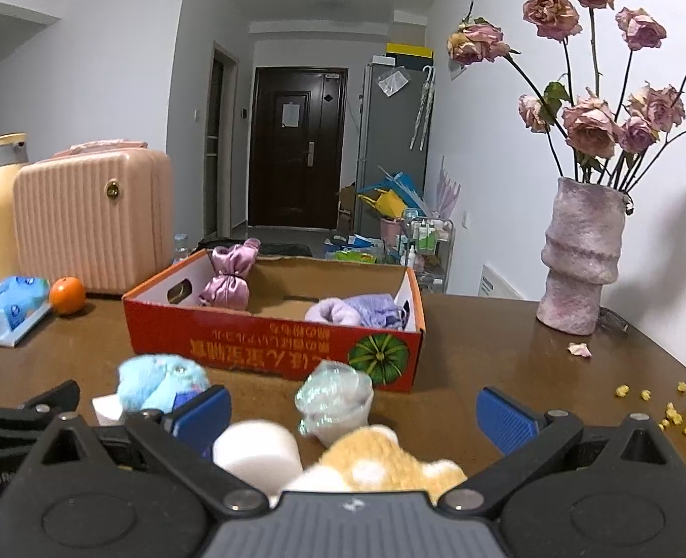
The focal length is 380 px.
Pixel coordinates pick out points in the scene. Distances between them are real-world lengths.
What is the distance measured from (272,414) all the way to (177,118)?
2.912m

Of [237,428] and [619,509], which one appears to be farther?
[237,428]

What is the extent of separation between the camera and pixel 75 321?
1.479 ft

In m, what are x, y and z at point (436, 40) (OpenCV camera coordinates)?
(0.744, -1.967, 2.581)

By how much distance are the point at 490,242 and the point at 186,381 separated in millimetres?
1439

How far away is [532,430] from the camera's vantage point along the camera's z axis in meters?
0.089

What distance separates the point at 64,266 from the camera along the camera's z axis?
1.673 feet

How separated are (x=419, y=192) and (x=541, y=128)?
251.5cm

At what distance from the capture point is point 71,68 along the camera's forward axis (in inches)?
85.99

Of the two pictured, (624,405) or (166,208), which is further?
(166,208)

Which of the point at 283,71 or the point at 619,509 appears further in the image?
the point at 283,71

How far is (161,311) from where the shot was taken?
1.199 feet

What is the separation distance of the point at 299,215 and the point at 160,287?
14.881 feet

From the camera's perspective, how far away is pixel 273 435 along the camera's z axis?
0.219 meters

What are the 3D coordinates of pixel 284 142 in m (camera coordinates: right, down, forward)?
(-0.751, -1.757, 4.589)

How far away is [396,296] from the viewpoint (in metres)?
0.568

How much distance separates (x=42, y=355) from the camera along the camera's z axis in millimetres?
356

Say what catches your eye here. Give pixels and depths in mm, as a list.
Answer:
- purple satin pouch (228, 276): 513 mm
